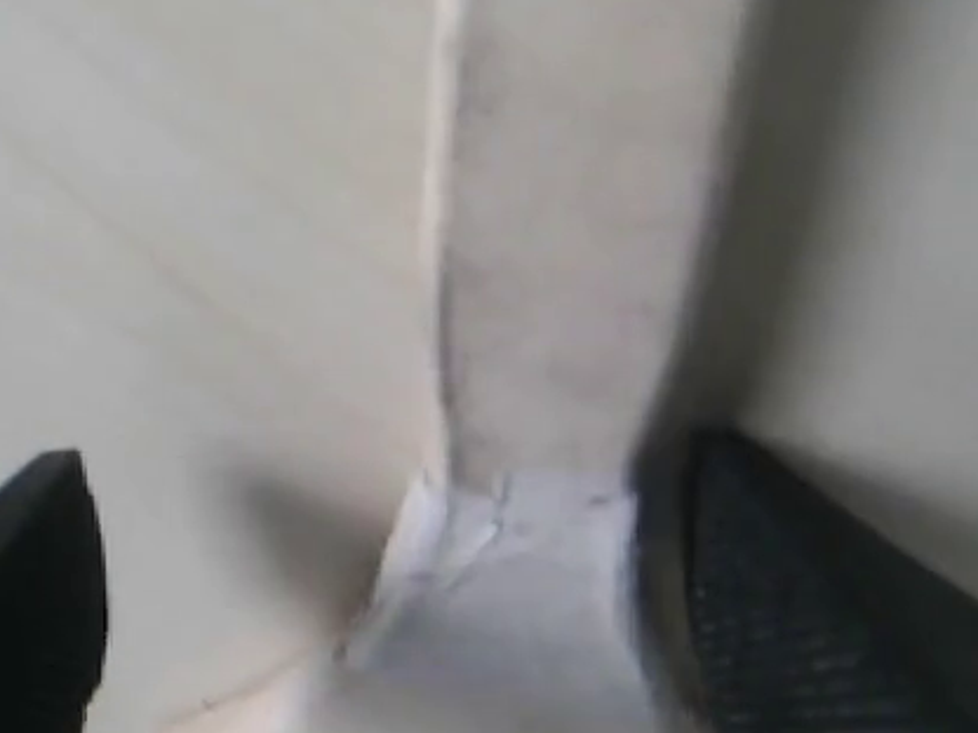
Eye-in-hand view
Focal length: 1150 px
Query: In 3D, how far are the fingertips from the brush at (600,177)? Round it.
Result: Roughly 4 cm.
